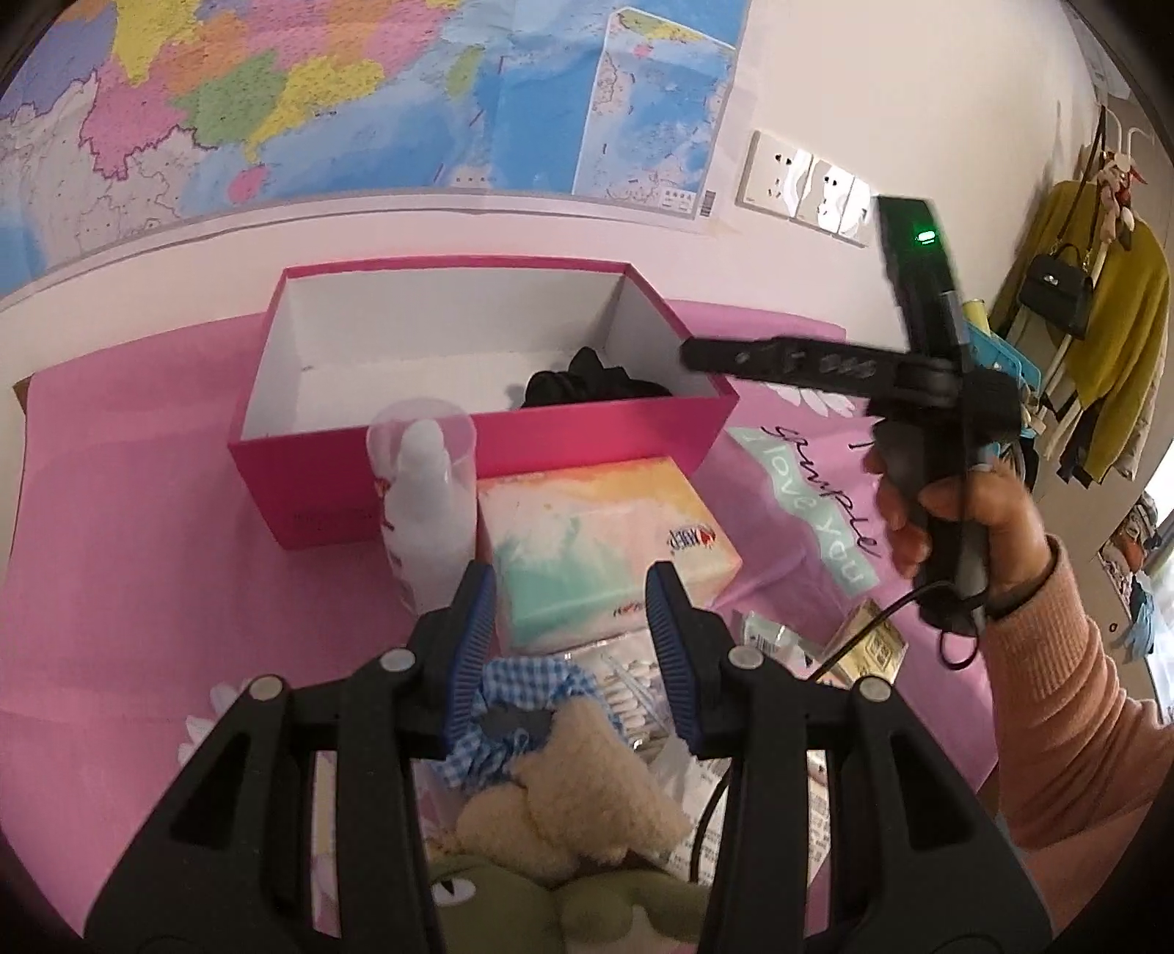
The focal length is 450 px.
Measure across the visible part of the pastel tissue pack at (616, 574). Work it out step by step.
Actual size ≈ 9.2 cm
Endpoints: (600, 464), (625, 634)
Size in the image = √((625 - 600)² + (634 - 464)²) = 172 px
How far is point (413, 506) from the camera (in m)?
0.164
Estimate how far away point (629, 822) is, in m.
0.114
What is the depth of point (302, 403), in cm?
30.3
